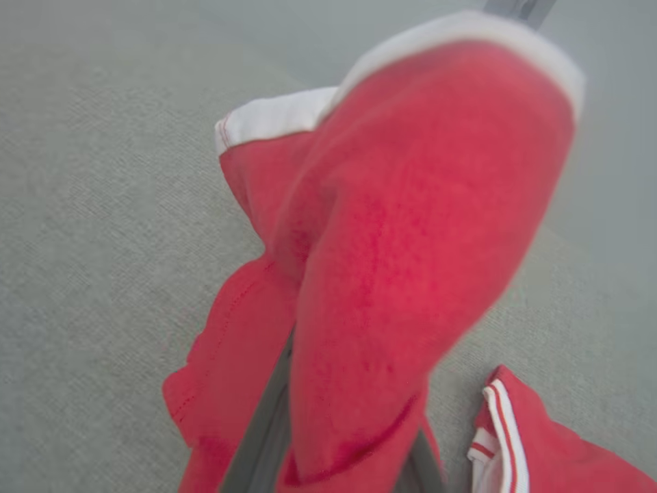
1. Can you tell me whether pixel 159,115 or pixel 213,217 is closer to the camera?
(A) pixel 213,217
(B) pixel 159,115
A
2. Can you tell me whether pixel 155,442 or pixel 180,136 is closer to the camera?
(A) pixel 180,136
(B) pixel 155,442
B
3. Can you tell me whether pixel 160,170 or pixel 617,79 is closer to the camera?
(A) pixel 160,170
(B) pixel 617,79
A
4. I'm wondering how far pixel 160,170 is from pixel 180,136.
(A) 4.6 centimeters
(B) 3.1 centimeters
A
